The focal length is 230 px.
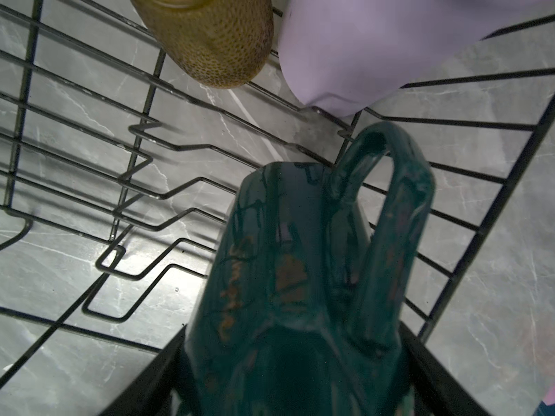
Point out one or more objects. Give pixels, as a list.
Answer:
- olive glass (215, 46)
- teal mug (296, 252)

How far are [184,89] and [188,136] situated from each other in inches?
1.35

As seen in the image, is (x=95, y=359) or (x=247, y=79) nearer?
(x=247, y=79)

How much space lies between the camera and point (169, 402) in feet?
0.245

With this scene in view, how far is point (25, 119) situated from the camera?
190mm

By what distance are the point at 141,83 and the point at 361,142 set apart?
0.183 metres

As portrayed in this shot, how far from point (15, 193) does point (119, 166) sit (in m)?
0.087

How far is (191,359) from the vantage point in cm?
7.0

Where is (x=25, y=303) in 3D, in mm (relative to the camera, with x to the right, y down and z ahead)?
(-233, 82, 235)

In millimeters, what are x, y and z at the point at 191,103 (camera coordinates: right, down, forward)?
(-69, -80, 192)

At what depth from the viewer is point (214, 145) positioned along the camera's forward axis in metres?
0.202

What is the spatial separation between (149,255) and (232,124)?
13.8 centimetres

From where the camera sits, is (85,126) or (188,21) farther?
(85,126)

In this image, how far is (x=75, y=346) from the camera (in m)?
0.249

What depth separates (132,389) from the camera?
0.065m

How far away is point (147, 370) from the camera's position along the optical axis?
71 millimetres

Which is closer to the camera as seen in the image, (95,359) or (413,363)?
(413,363)

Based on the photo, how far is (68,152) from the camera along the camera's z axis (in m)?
0.198
